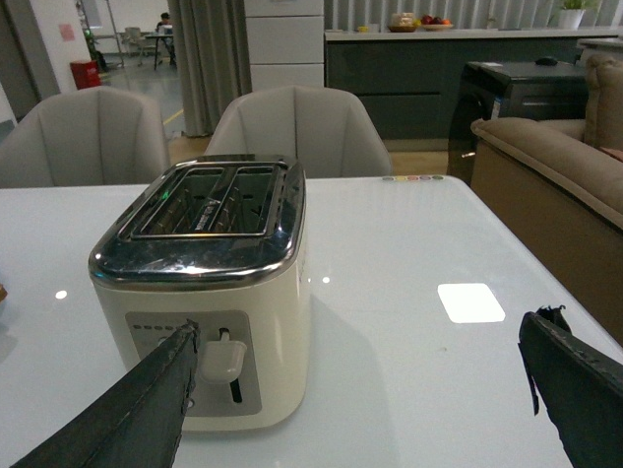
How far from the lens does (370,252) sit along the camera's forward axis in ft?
2.02

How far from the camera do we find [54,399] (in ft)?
1.28

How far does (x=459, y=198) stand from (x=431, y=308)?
1.148 ft

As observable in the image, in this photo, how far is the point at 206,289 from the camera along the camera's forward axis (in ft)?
0.82

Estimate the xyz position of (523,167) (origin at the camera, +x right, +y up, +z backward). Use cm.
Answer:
(72.2, 22.5, -133.0)

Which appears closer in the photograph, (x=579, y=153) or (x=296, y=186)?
(x=296, y=186)

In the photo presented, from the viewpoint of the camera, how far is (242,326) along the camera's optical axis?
266 mm

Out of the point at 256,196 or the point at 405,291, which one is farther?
the point at 405,291

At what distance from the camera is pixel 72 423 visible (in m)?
0.07

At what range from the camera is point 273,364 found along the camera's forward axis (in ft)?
0.98

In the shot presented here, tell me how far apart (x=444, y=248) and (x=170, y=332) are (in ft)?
1.54

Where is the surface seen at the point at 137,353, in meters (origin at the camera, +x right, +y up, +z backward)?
(-0.126, -0.086, -0.281)

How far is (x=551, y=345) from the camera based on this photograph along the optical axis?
0.284ft

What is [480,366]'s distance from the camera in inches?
16.41

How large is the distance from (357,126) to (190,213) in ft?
2.22

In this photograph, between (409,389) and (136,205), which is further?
(409,389)

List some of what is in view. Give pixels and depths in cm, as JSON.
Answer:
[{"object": "toaster", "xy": [207, 294], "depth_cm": 25.1}]

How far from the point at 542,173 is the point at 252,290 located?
4.090ft
